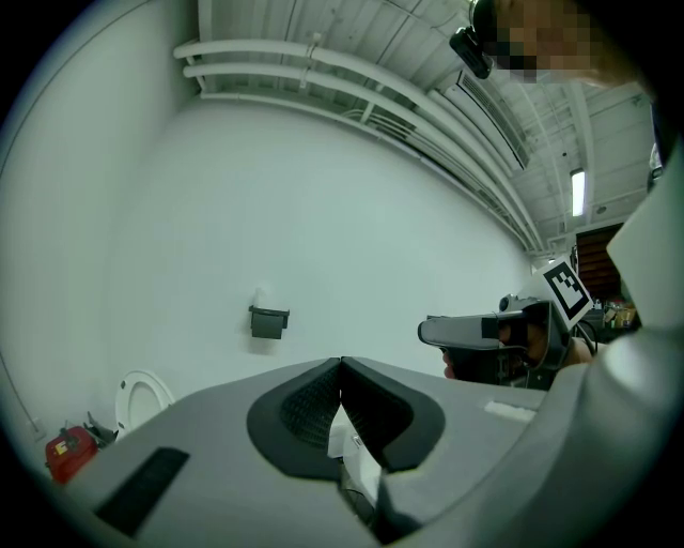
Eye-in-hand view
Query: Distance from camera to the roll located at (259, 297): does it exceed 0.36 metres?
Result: yes
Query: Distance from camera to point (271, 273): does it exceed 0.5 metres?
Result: yes
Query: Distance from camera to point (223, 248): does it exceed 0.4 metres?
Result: yes
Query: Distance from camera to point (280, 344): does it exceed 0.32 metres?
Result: yes
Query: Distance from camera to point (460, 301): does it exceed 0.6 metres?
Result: yes
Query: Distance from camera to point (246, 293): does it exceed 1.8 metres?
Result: no
